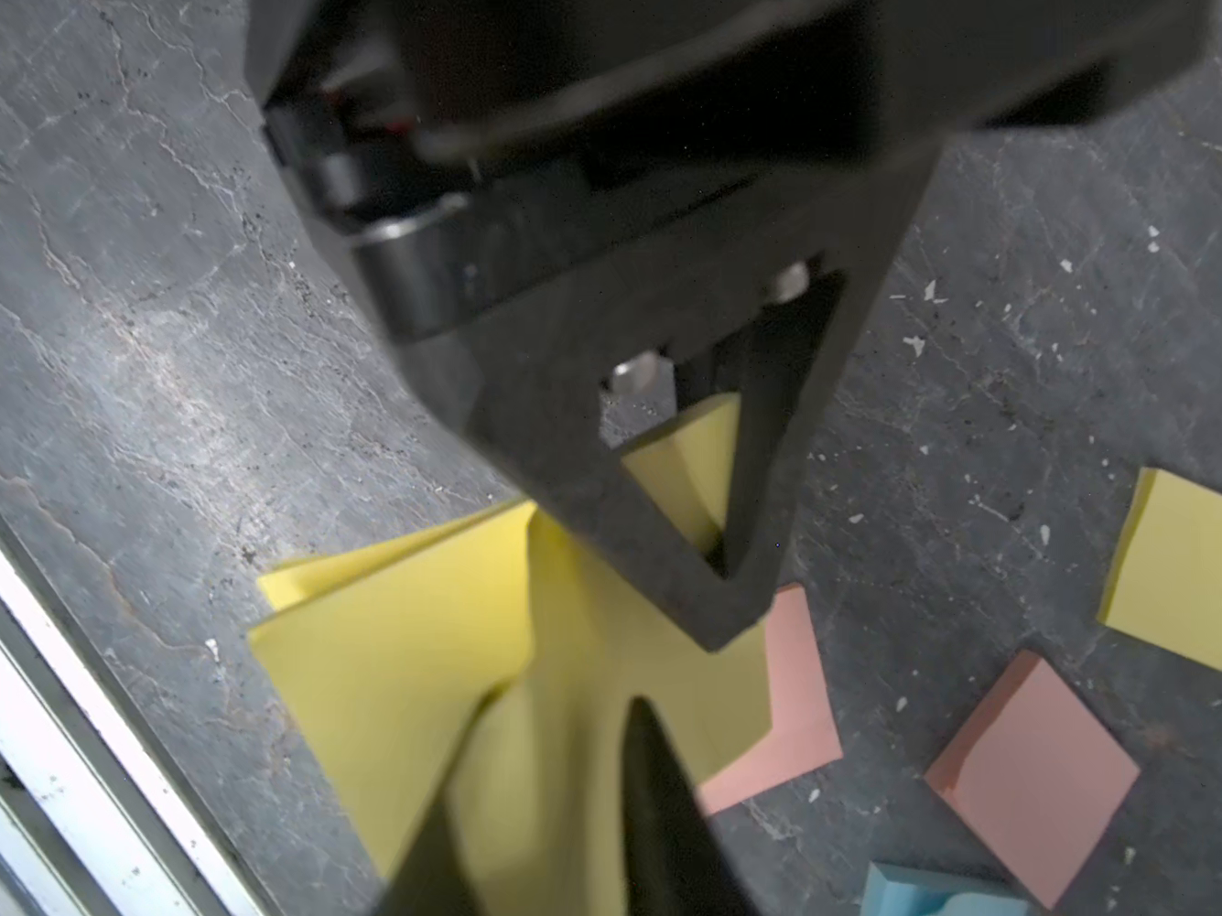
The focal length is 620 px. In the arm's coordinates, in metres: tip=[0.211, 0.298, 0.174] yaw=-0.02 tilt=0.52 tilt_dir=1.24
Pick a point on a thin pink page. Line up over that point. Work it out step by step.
Thin pink page: at (797, 747)
Where the gripper would land: (507, 516)
Gap right in the image ≈ 0.130 m
Gap up in the image ≈ -0.099 m
Image right, in the arm's axes = (cos(yaw), sin(yaw)) = (cos(-0.02), sin(-0.02)) = (1.000, -0.020)
Image up, in the arm's axes = (-sin(yaw), cos(yaw)) = (0.020, 1.000)
Move = gap right × image right + gap up × image up = 0.130 × (1.000, -0.020) + (-0.099) × (0.020, 1.000) = (0.128, -0.102) m
New position = tip + move = (0.211, 0.298) + (0.128, -0.102) = (0.339, 0.196) m
Distance to move = √(0.128² + (-0.102)²) = 0.164 m
Already lined up (within 0.02 m)? 0.164 ≥ 0.02, so no
